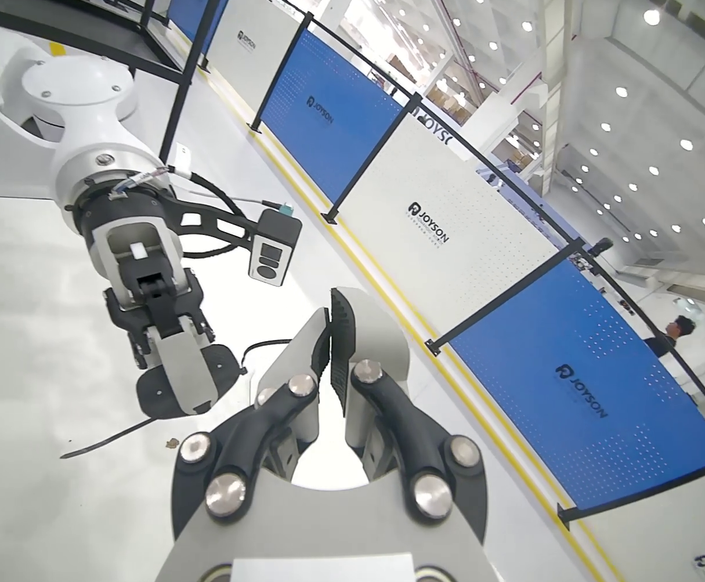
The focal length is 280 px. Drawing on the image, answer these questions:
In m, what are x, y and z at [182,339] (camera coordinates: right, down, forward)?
(-0.111, 0.033, 0.176)

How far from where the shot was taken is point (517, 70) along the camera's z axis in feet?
16.801

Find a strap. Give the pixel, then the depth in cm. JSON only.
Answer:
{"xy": [264, 343], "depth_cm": 46.9}

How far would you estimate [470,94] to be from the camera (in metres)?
6.182

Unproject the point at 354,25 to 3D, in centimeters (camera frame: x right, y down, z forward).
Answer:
(4.2, -486.8, 488.9)

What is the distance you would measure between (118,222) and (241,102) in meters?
2.690

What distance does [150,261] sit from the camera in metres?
0.178

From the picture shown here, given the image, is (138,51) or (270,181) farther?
(270,181)

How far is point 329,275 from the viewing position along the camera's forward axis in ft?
5.876

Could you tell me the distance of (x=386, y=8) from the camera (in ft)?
16.327

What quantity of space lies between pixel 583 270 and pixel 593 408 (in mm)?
848

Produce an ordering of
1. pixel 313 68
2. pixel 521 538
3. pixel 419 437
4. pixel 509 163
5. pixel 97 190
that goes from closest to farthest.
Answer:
pixel 419 437, pixel 97 190, pixel 521 538, pixel 313 68, pixel 509 163

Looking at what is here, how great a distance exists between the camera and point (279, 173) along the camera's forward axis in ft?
6.866

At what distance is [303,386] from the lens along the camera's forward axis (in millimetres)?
83

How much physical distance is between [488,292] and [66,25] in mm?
2017

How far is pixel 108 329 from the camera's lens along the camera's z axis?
1.087 feet

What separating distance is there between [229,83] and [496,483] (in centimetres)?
343.6

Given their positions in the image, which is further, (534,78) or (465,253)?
(534,78)
